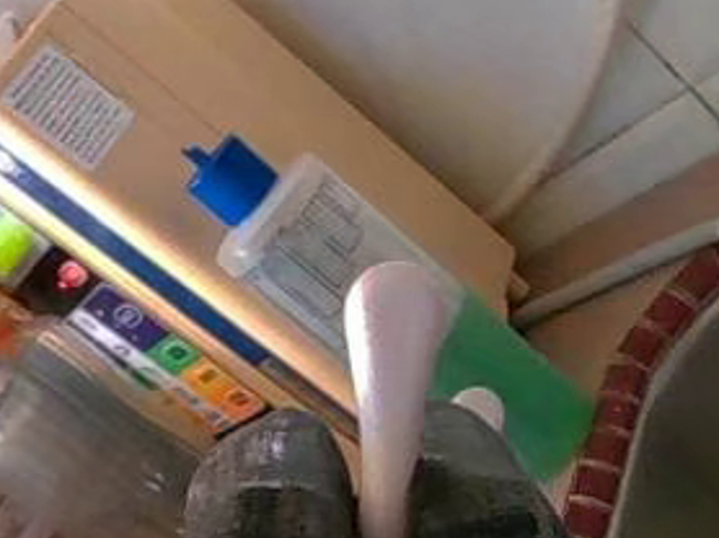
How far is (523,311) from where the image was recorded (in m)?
0.547

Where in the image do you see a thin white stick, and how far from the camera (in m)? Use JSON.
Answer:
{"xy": [397, 376], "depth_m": 0.082}

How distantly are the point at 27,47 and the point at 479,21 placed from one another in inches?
8.37

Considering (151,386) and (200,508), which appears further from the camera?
(151,386)

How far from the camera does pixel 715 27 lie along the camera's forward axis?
47.5 centimetres

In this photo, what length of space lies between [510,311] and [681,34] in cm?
16.0

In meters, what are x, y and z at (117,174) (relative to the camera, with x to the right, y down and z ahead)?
(-0.100, -0.039, 0.427)

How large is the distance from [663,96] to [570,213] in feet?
0.279

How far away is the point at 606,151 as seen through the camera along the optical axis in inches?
21.13

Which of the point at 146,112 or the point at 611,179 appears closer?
the point at 146,112

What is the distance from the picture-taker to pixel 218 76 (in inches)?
18.89

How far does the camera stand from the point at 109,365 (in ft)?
1.638

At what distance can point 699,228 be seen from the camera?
46.5 centimetres

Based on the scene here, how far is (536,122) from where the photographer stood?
0.539m

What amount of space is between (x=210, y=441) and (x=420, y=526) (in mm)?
469

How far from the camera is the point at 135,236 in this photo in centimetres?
43.0

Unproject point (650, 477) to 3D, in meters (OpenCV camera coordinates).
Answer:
(0.117, 0.085, 0.429)

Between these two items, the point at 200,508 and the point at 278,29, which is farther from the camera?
the point at 278,29
